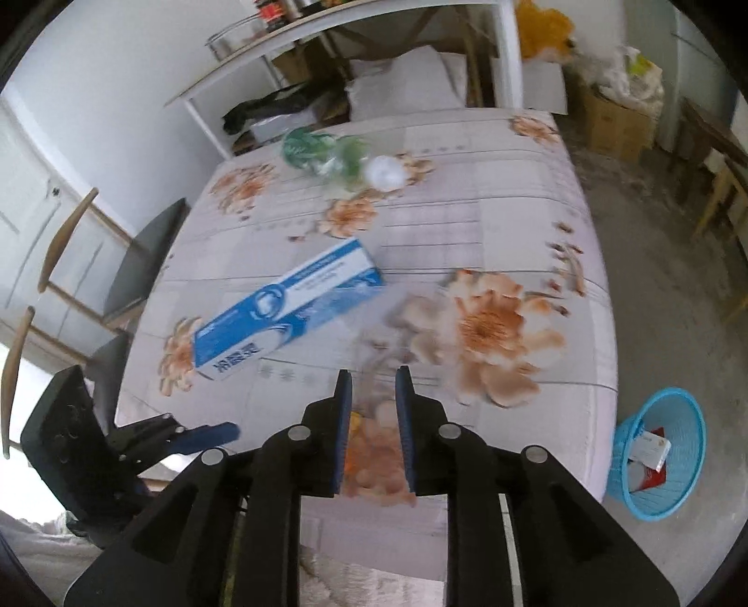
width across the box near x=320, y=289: 5.7 cm
